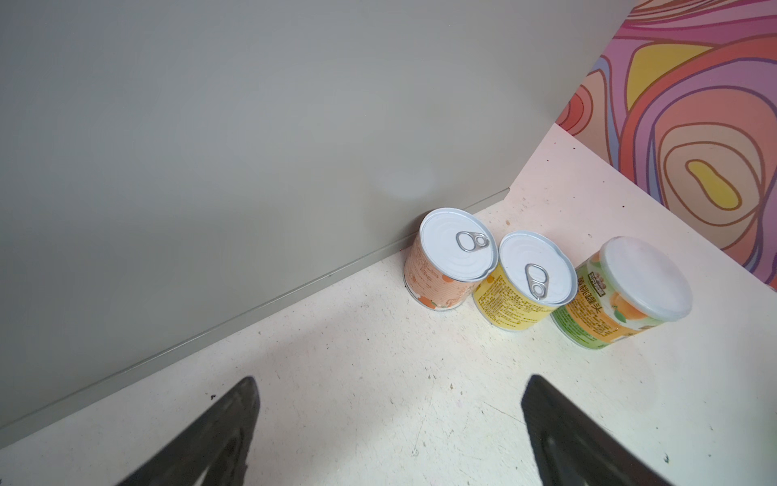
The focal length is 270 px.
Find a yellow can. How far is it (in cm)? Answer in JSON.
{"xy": [530, 286], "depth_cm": 23.8}
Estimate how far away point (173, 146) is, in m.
0.10
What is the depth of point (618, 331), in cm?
24.9
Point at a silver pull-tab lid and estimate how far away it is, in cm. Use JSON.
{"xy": [478, 244], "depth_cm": 25.3}
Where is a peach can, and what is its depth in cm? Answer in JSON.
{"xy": [454, 252], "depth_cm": 24.2}
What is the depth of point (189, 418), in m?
0.19
